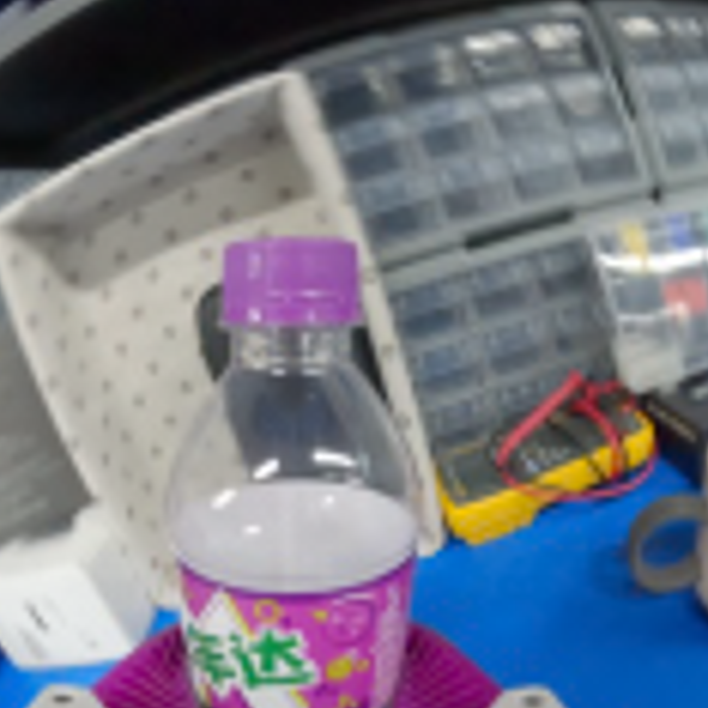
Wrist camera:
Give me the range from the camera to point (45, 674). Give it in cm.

32.7 centimetres.

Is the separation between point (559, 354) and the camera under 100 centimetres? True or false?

True.

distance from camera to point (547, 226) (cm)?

40.6 centimetres.

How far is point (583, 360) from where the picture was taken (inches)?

17.1 inches.

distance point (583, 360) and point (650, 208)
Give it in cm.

14.5 centimetres.

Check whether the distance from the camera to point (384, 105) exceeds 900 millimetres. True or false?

False.

